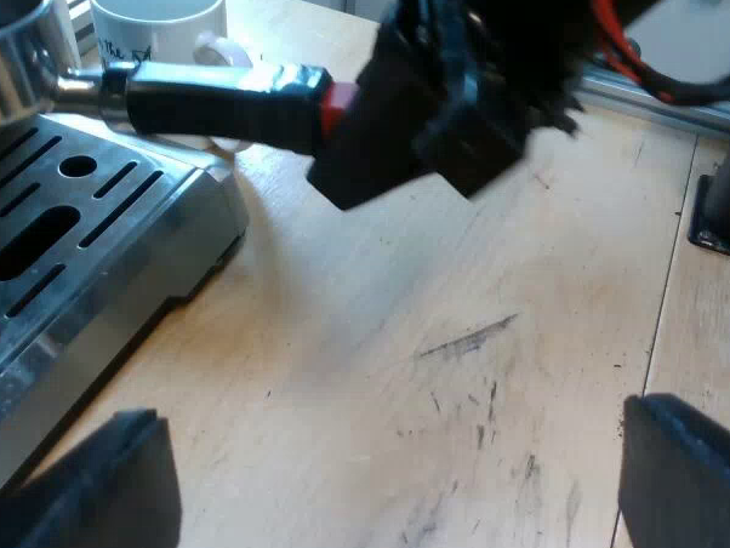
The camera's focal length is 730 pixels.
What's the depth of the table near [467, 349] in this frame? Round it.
40 cm
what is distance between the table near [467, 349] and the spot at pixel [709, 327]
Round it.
15 cm
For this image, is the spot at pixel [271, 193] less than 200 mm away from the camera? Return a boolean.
false
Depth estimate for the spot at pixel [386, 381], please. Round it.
38 cm
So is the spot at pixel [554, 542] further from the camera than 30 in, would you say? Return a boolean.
false
